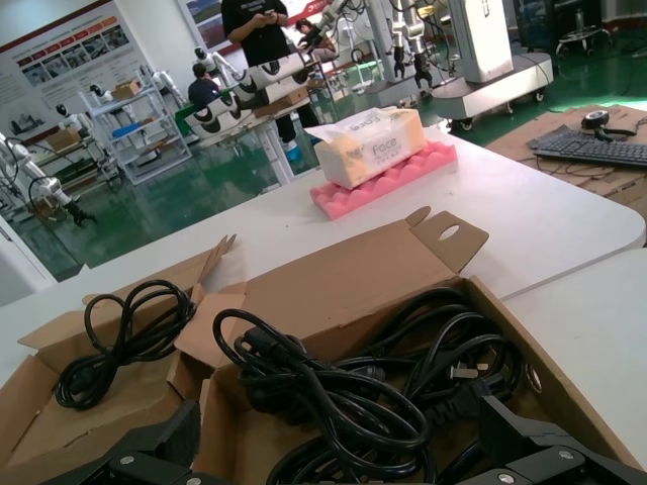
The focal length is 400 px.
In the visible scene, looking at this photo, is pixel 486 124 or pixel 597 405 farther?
pixel 486 124

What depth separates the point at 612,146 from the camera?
1.170 meters

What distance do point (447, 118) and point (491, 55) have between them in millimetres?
419

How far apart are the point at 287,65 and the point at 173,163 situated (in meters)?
4.462

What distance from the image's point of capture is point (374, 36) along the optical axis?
10.385ft

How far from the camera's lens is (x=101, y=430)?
1.120 feet

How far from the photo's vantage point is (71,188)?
6054 millimetres

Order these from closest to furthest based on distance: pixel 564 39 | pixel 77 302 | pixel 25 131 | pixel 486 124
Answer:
pixel 77 302 < pixel 486 124 < pixel 564 39 < pixel 25 131

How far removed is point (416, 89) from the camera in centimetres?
322.1

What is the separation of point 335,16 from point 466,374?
3.234 metres

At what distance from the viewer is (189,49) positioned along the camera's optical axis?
20.833 ft

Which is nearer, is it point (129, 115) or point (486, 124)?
point (486, 124)

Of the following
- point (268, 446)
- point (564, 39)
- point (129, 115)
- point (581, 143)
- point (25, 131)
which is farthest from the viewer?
point (25, 131)

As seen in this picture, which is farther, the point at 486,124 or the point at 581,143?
the point at 486,124

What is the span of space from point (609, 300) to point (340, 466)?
0.786 ft

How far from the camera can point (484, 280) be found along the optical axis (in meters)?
0.378

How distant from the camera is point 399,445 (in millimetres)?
226

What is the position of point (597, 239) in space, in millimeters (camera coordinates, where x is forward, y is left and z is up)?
(364, -253, 4)

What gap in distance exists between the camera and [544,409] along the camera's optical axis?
24.9 cm

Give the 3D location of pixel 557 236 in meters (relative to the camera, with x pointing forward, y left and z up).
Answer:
(0.388, -0.229, 0.008)

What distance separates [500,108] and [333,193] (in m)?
2.218

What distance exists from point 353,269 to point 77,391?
1.150 feet

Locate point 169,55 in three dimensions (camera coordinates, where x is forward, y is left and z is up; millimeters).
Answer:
(6319, 2509, 3056)
